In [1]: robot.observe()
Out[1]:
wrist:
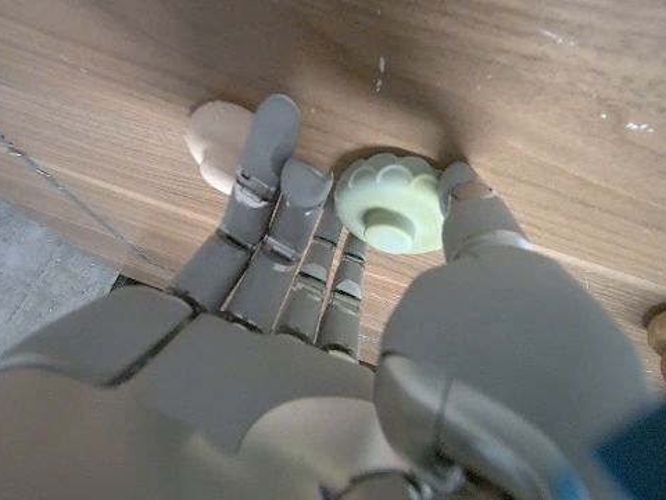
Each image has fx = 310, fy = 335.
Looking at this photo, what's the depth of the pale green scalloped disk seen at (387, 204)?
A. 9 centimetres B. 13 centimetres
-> B. 13 centimetres
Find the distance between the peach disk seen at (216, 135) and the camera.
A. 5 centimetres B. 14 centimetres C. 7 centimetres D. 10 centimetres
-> B. 14 centimetres
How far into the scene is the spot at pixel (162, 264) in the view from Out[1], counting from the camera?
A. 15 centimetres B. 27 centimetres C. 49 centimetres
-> C. 49 centimetres
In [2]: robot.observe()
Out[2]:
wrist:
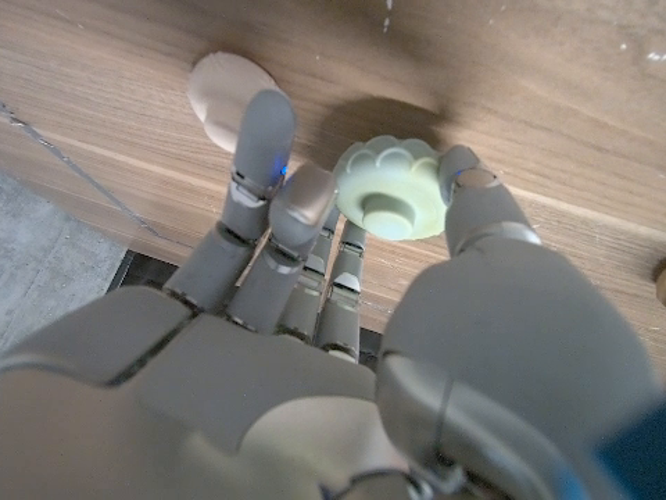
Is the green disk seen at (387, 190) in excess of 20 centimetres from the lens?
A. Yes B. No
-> B. No
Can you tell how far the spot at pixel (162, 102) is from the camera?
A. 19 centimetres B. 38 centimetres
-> A. 19 centimetres
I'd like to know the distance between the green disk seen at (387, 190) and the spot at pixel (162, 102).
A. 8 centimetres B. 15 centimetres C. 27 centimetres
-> B. 15 centimetres
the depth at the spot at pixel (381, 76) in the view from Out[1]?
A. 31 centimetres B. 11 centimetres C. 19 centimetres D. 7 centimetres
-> B. 11 centimetres
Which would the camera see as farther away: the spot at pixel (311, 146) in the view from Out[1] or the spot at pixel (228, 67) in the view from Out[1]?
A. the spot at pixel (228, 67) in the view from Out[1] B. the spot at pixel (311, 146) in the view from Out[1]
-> B. the spot at pixel (311, 146) in the view from Out[1]
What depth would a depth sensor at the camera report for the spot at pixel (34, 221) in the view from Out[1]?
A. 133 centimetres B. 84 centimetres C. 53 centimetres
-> C. 53 centimetres
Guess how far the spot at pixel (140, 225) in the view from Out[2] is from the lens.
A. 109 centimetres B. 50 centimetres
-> B. 50 centimetres
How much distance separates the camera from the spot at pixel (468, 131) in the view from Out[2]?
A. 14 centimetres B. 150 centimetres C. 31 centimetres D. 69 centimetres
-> A. 14 centimetres
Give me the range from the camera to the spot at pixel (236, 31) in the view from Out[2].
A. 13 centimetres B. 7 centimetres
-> A. 13 centimetres
